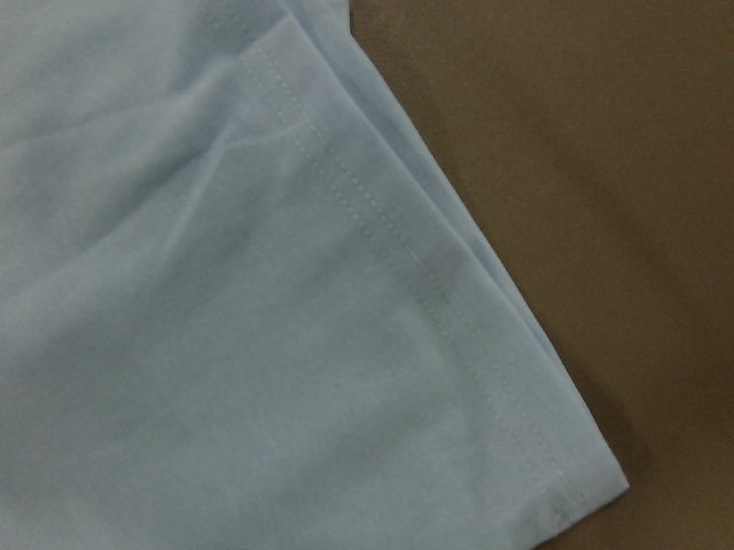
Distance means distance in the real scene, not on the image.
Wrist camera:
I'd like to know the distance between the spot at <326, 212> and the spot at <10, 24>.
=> Roughly 11.5 cm.
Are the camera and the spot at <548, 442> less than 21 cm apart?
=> Yes.
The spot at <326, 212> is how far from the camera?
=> Roughly 15.9 cm.
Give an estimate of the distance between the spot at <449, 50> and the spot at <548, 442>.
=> Roughly 11.9 cm.
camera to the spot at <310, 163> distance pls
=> Roughly 15.9 cm.
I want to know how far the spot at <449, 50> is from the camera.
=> Roughly 15.8 cm.
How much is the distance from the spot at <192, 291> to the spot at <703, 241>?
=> Roughly 15.1 cm.
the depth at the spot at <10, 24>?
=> Roughly 16.4 cm.
